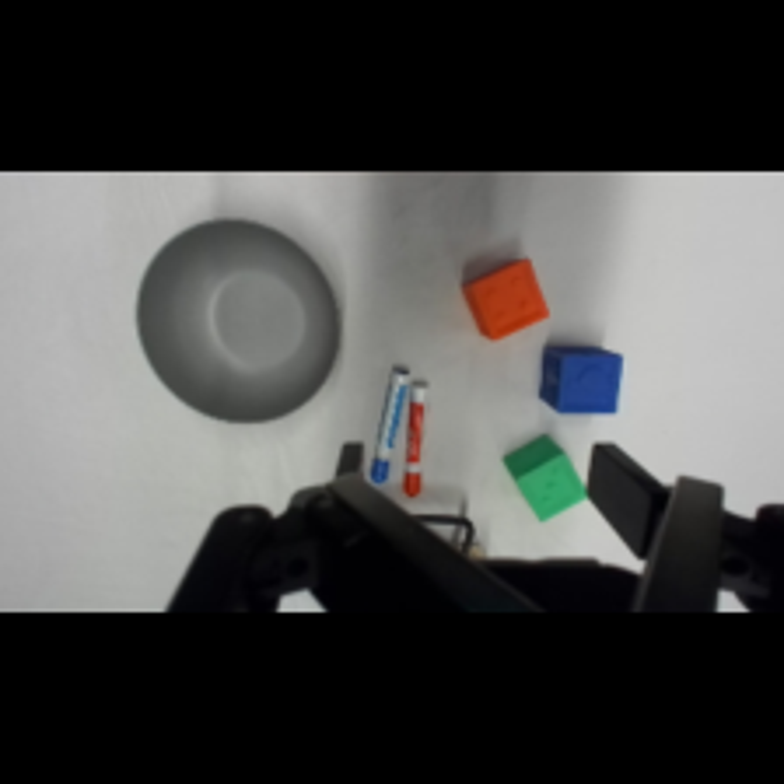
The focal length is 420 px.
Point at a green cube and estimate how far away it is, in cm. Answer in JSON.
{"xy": [544, 477], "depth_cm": 40.7}
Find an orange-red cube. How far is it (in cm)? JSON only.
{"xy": [505, 299], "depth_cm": 37.1}
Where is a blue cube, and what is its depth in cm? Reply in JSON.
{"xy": [579, 376], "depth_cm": 38.1}
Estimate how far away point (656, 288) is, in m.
0.414
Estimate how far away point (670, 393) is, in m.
0.438
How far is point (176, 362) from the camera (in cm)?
39.6
